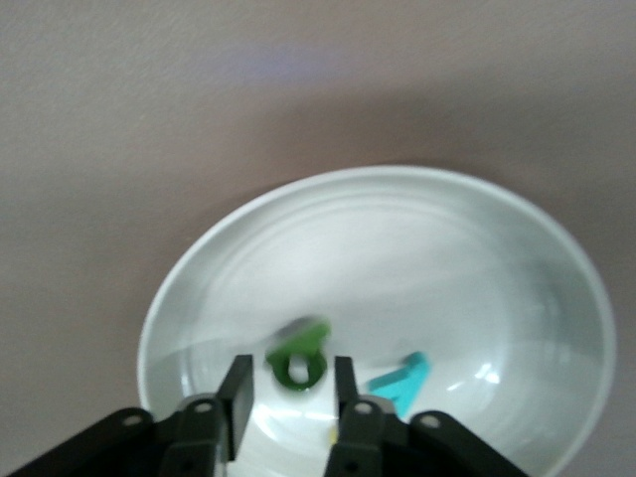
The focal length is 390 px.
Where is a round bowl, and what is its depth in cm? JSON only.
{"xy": [431, 262], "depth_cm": 16.2}
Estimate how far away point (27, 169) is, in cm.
15.5
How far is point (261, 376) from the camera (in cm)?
18.3
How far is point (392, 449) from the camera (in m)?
0.106
